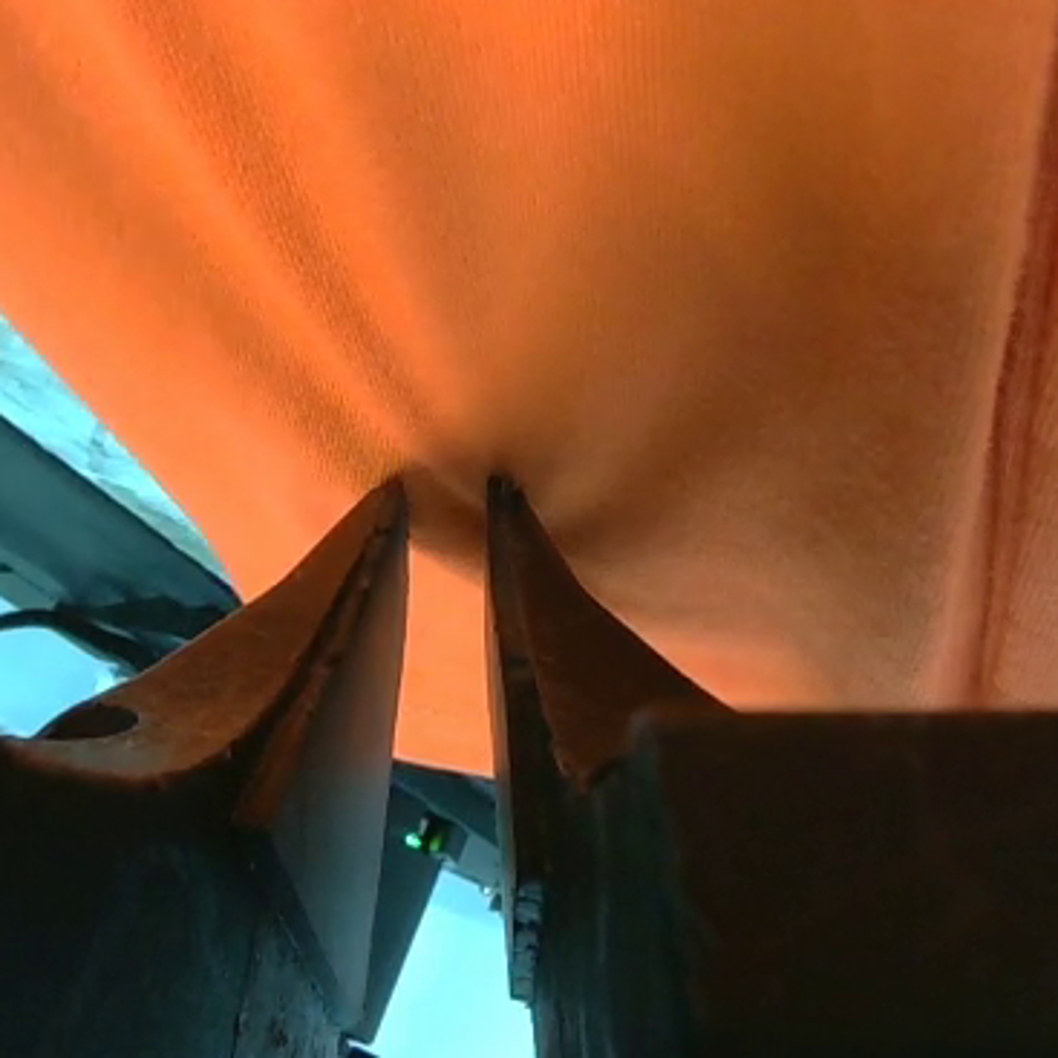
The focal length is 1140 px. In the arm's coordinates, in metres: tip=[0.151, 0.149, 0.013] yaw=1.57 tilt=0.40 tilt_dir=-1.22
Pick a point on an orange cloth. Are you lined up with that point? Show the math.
Orange cloth: at (797, 125)
Where the gripper would land: (444, 512)
Offset right in the image ~ 0.029 m
Offset up in the image ~ 0.077 m
Image right, in the arm's axes = (cos(yaw), sin(yaw)) = (cos(1.57), sin(1.57)) = (0.001, 1.000)
Image up, in the arm's axes = (-sin(yaw), cos(yaw)) = (-1.000, 0.001)
Move = offset right * image right + offset up * image up = 0.029 * (0.001, 1.000) + 0.077 * (-1.000, 0.001) = (-0.077, 0.029) m
Goal = tip + move = (0.151, 0.149) + (-0.077, 0.029) = (0.074, 0.178) m
Length of the move = sqrt((-0.077)**2 + 0.029**2) = 0.082 m
Lined up (within 0.02 m)? 0.082 >= 0.02, so no
